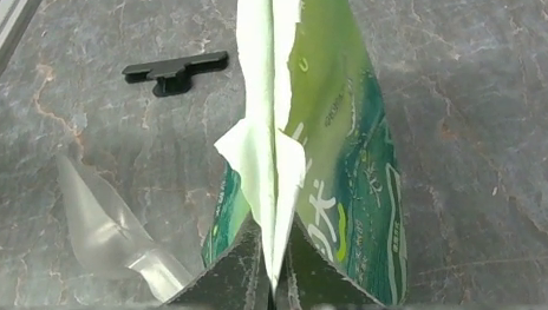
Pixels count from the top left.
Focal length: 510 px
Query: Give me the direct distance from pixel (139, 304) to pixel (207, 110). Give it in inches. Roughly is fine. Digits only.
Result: 7
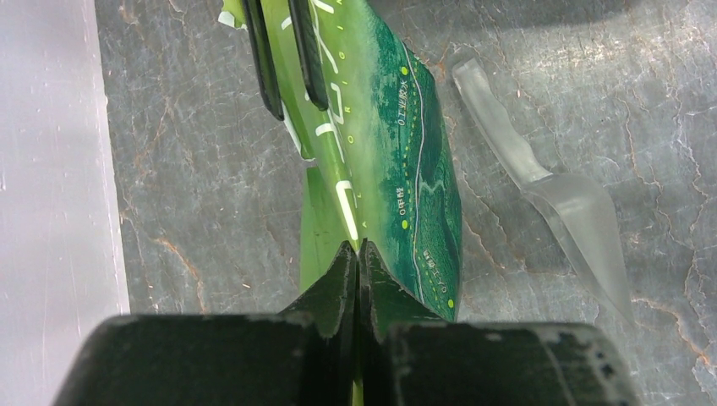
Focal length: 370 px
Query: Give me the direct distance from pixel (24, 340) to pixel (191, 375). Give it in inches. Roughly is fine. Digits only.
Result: 19
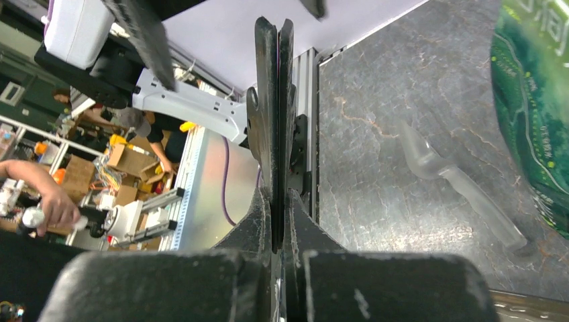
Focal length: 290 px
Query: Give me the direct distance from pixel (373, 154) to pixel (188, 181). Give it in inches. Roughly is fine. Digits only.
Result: 25
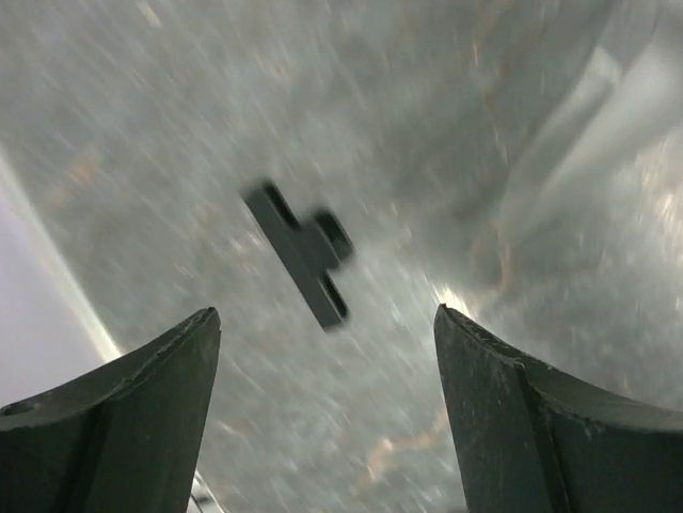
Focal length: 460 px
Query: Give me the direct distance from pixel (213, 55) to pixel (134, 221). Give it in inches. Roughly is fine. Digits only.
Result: 5
